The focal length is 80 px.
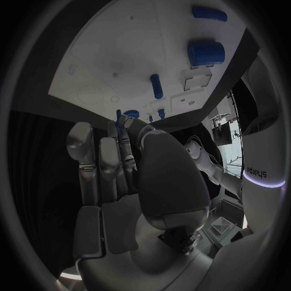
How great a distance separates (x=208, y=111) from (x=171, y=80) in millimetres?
396

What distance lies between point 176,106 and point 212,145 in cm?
155.0

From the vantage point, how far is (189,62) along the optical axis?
0.385 feet

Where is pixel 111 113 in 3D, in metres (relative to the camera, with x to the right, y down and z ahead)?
(-0.105, -0.083, 0.249)

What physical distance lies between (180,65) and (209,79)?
0.265 feet

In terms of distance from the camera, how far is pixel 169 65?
126mm

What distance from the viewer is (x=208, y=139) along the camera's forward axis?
127.7 cm

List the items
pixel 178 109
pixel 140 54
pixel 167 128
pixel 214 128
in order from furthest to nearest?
pixel 214 128 > pixel 167 128 > pixel 178 109 > pixel 140 54

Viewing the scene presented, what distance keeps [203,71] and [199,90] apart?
8.8 cm

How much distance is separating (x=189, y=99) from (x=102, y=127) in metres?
0.355

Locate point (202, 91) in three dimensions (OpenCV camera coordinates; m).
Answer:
(0.188, -0.137, 0.197)

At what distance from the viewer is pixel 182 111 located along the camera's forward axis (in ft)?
1.128

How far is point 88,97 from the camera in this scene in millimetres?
152

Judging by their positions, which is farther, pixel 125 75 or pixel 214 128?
pixel 214 128

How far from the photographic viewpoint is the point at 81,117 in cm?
21.2

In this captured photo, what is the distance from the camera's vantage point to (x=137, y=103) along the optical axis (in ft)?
0.747

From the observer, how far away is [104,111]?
0.228m

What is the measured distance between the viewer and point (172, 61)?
11.7 centimetres

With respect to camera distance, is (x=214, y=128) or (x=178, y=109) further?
(x=214, y=128)

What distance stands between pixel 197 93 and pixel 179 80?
0.303 feet

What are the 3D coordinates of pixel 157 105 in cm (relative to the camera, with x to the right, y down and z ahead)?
(4.9, -10.7, 26.3)

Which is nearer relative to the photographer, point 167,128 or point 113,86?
point 113,86

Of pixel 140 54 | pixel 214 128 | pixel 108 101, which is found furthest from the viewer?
pixel 214 128
